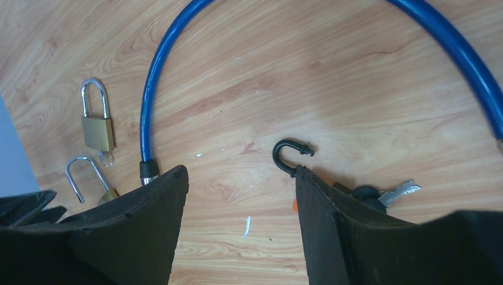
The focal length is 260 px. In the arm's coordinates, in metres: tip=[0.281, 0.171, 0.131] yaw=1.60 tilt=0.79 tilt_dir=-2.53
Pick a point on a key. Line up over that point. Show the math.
Key: at (407, 187)
Going straight down, the gripper lands at: (303, 134)
Error right in the image ≈ 0.092 m
Error up in the image ≈ -0.036 m
Image right, in the arm's axes = (cos(yaw), sin(yaw)) = (cos(1.60), sin(1.60)) = (-0.029, 1.000)
Image up, in the arm's axes = (-sin(yaw), cos(yaw)) = (-1.000, -0.029)
Move = error right × image right + error up × image up = 0.092 × (-0.029, 1.000) + (-0.036) × (-1.000, -0.029) = (0.033, 0.093) m
Goal = tip + move = (0.281, 0.171) + (0.033, 0.093) = (0.314, 0.264) m
Length of the move = √(0.033² + 0.093²) = 0.099 m
Lined up before the move (within 0.02 m)? 0.099 ≥ 0.02, so no
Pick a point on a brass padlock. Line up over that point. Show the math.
Brass padlock: at (96, 126)
Going straight down, the gripper lands at: (303, 134)
Error right in the image ≈ -0.322 m
Error up in the image ≈ -0.017 m (measured parallel to the ground, though from here the point appears above the landing spot)
Image right, in the arm's axes = (cos(yaw), sin(yaw)) = (cos(1.60), sin(1.60)) = (-0.029, 1.000)
Image up, in the arm's axes = (-sin(yaw), cos(yaw)) = (-1.000, -0.029)
Move = error right × image right + error up × image up = -0.322 × (-0.029, 1.000) + (-0.017) × (-1.000, -0.029) = (0.026, -0.322) m
Goal = tip + move = (0.281, 0.171) + (0.026, -0.322) = (0.307, -0.151) m
Length of the move = √(0.026² + (-0.322)²) = 0.323 m
Lined up before the move (within 0.02 m)? 0.323 ≥ 0.02, so no
